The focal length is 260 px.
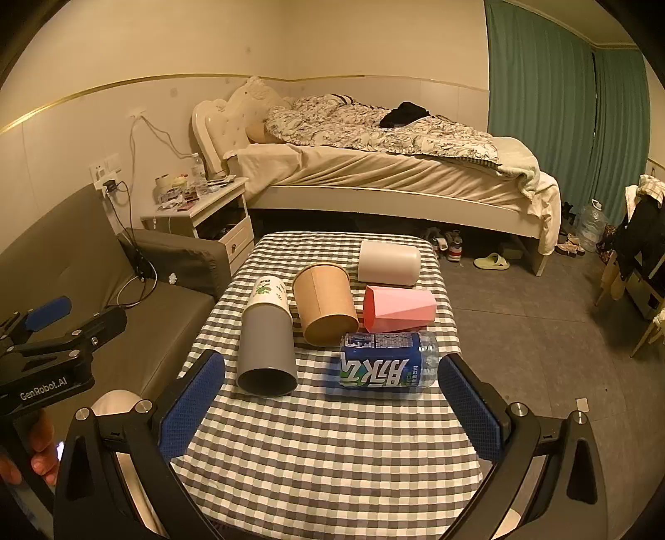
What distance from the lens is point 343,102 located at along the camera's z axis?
167.2cm

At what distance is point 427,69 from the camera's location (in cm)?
176.2

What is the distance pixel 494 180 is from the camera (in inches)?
40.36

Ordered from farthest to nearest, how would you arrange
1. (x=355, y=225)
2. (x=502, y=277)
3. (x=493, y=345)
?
(x=355, y=225) → (x=502, y=277) → (x=493, y=345)

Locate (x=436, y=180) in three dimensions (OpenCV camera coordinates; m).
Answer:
(0.511, -0.487, 1.125)

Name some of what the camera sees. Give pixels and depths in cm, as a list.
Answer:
- blue bottle (388, 360): 25.5 cm
- bed (374, 165): 116.9 cm
- gray cup (266, 344): 27.3 cm
- checked table (332, 435): 24.7 cm
- whole pink cup (398, 310): 32.8 cm
- white cup (388, 263): 40.9 cm

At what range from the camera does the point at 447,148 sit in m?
1.036

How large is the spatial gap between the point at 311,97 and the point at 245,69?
611 mm

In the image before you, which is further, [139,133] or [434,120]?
[434,120]

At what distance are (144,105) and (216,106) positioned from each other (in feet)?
1.741

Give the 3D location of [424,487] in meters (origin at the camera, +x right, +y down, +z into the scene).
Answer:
(0.096, 0.215, 0.186)

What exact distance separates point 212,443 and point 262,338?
14.6 centimetres

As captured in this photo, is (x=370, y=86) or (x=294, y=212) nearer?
(x=294, y=212)

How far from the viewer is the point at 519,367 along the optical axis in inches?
31.44

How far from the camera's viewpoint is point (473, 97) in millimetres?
1799

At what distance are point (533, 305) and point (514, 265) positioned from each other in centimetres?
37.0

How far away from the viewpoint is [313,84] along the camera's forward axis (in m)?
2.150

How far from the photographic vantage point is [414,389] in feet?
0.942
